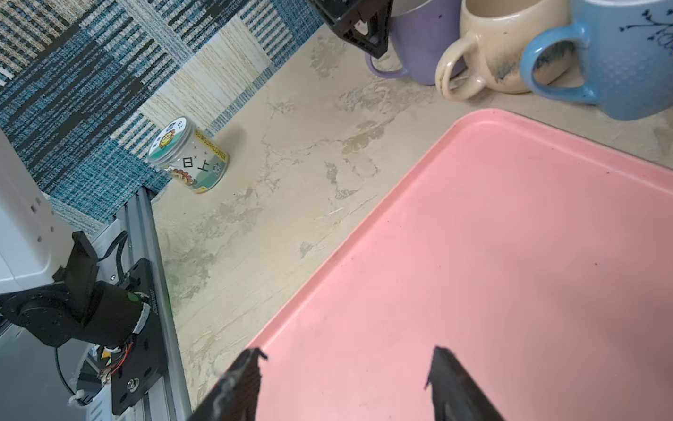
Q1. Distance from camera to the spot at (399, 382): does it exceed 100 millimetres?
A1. Yes

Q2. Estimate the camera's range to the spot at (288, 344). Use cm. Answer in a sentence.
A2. Looking through the camera, the spot at (288, 344) is about 29.9 centimetres away.

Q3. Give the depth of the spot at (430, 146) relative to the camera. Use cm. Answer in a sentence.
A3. From the lens, the spot at (430, 146) is about 32.8 centimetres away.

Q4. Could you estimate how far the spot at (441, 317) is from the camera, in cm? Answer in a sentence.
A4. Along the camera's viewing axis, the spot at (441, 317) is 24.1 centimetres out.

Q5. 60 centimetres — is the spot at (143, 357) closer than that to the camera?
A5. Yes

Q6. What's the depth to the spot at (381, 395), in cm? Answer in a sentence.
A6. The z-distance from the camera to the spot at (381, 395) is 23.8 centimetres.

